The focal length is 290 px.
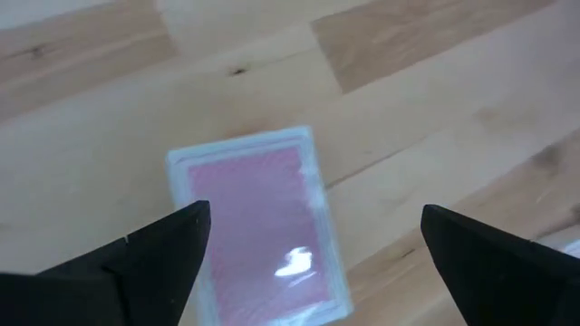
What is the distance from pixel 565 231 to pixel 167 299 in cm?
24.0

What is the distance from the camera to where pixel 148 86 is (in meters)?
0.148

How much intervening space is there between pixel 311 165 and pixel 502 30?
170mm

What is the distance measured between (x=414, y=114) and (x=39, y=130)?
0.198 metres

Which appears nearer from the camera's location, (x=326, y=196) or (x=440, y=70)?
(x=326, y=196)

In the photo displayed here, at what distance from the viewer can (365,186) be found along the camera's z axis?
0.167 m

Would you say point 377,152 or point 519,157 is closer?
point 377,152

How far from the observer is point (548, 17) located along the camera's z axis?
8.43 inches

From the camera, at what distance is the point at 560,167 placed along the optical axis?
0.201 m

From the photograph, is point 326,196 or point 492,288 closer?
point 492,288

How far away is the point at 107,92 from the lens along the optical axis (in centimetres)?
14.3

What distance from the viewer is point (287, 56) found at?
0.166m

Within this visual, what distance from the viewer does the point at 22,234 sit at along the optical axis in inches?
5.06

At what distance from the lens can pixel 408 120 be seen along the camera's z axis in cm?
17.8

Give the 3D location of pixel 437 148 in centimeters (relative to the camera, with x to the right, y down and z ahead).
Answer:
(9.1, -0.9, 18.1)

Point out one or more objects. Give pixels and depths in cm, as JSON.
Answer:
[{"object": "pink card deck", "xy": [258, 230], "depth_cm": 15.1}]

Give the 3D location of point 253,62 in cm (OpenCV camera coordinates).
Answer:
(-2.0, -5.5, 16.1)

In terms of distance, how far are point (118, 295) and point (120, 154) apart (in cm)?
10.0
